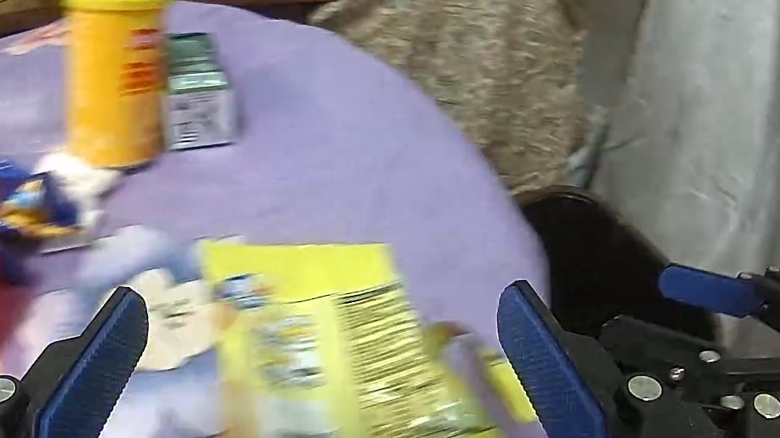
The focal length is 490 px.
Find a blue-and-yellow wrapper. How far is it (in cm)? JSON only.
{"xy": [3, 199], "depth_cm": 22.8}
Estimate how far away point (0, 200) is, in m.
0.23
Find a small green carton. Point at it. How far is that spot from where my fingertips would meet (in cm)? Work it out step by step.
Where the fingertips would meet: pixel (322, 283), depth ≈ 13.1 cm
Small green carton: pixel (202, 92), depth ≈ 31.4 cm
Ahead = object depth − fingertip depth = 31.4 − 13.1 = 18.3 cm
Right of the fingertips ≈ -7.9 cm
Down from the fingertips ≈ -7.7 cm
Total distance = √(ahead² + right² + down²) = √(18.3² + (-7.9)² + (-7.7)²) = 21.4 cm
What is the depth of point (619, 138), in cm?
72.1
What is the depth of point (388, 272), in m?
0.24
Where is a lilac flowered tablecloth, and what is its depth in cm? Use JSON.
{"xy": [337, 132], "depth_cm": 34.5}
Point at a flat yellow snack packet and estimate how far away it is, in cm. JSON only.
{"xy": [321, 362], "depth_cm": 19.3}
